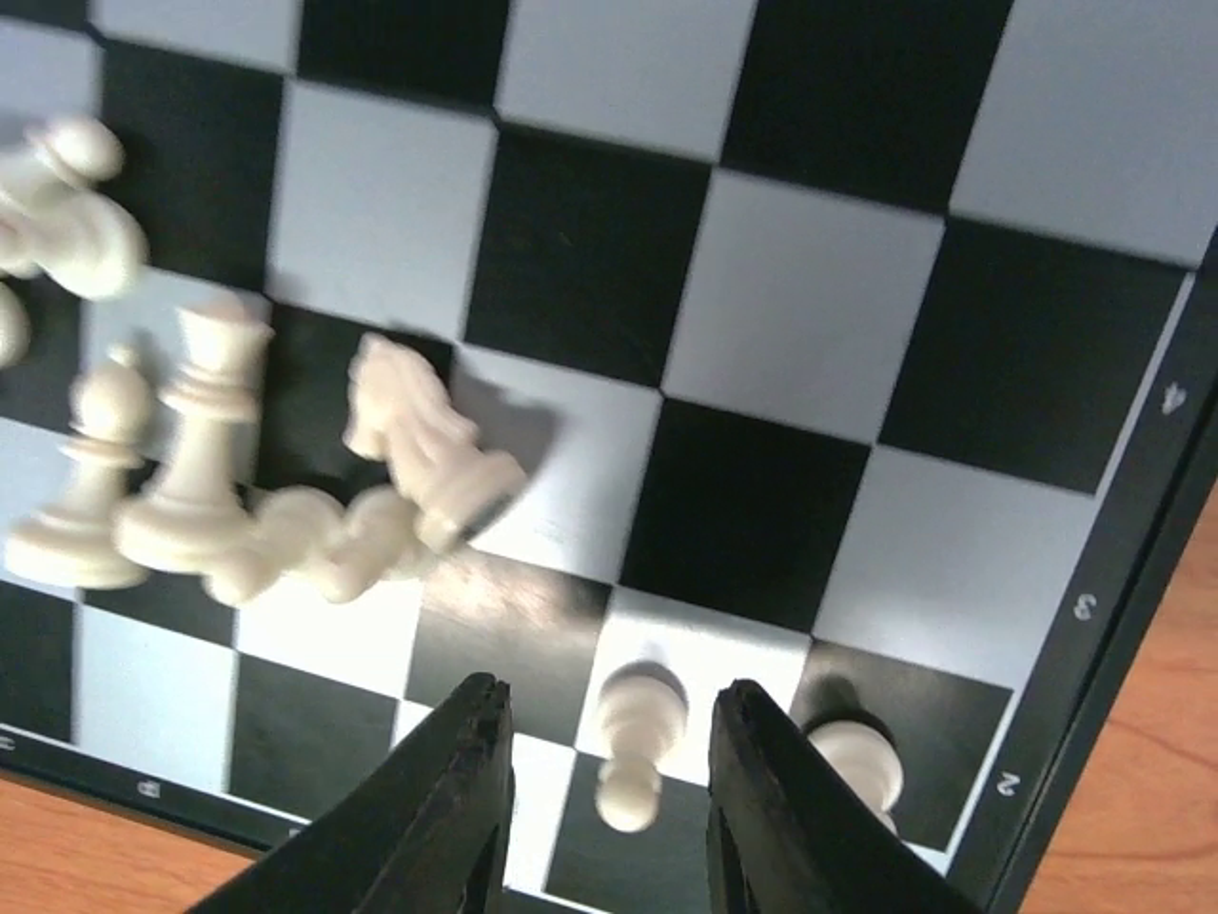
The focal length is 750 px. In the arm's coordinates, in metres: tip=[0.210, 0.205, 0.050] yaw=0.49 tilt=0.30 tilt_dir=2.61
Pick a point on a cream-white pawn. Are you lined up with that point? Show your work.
Cream-white pawn: pixel (640, 713)
Spot straight below the gripper: (644, 622)
Error right in the image ≈ 0.000 m
Error up in the image ≈ -0.013 m
Image right, in the arm's axes = (cos(yaw), sin(yaw)) = (cos(0.49), sin(0.49)) = (0.882, 0.471)
Image up, in the arm's axes = (-sin(yaw), cos(yaw)) = (-0.471, 0.882)
Move = error right * image right + error up * image up = 0.000 * (0.882, 0.471) + (-0.013) * (-0.471, 0.882) = (0.006, -0.011) m
New position = tip + move = (0.210, 0.205) + (0.006, -0.011) = (0.216, 0.194) m
Length of the move = sqrt(0.006^2 + (-0.011)^2) = 0.013 m
Lined up (within 0.02 m)? 0.013 < 0.02, so yes
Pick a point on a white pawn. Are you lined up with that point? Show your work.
White pawn: pixel (61, 547)
Spot straight below the gripper: (644, 622)
Error right in the image ≈ -0.086 m
Error up in the image ≈ 0.015 m
Image right, in the arm's axes = (cos(yaw), sin(yaw)) = (cos(0.49), sin(0.49)) = (0.882, 0.471)
Image up, in the arm's axes = (-sin(yaw), cos(yaw)) = (-0.471, 0.882)
Move = error right * image right + error up * image up = -0.086 * (0.882, 0.471) + 0.015 * (-0.471, 0.882) = (-0.083, -0.027) m
New position = tip + move = (0.210, 0.205) + (-0.083, -0.027) = (0.127, 0.178) m
Length of the move = sqrt((-0.083)^2 + (-0.027)^2) = 0.087 m
Lined up (within 0.02 m)? 0.087 >= 0.02, so no
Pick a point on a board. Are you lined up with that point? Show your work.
Board: pixel (823, 296)
Spot straight below the gripper: (644, 622)
Error right in the image ≈ 0.026 m
Error up in the image ≈ 0.051 m
Image right, in the arm's axes = (cos(yaw), sin(yaw)) = (cos(0.49), sin(0.49)) = (0.882, 0.471)
Image up, in the arm's axes = (-sin(yaw), cos(yaw)) = (-0.471, 0.882)
Move = error right * image right + error up * image up = 0.026 * (0.882, 0.471) + 0.051 * (-0.471, 0.882) = (-0.001, 0.057) m
New position = tip + move = (0.210, 0.205) + (-0.001, 0.057) = (0.209, 0.262) m
Length of the move = sqrt((-0.001)^2 + 0.057^2) = 0.057 m
Lined up (within 0.02 m)? 0.057 >= 0.02, so no
